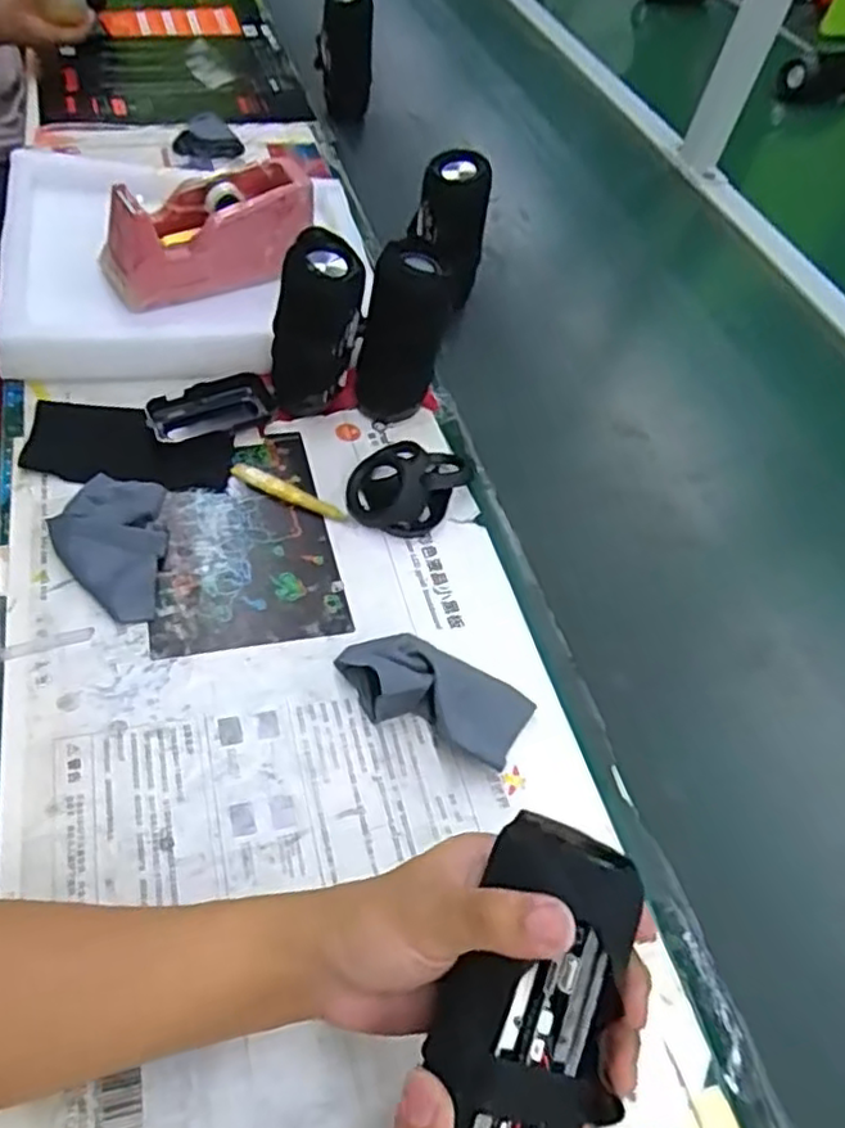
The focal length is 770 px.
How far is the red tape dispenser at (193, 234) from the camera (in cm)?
73.7
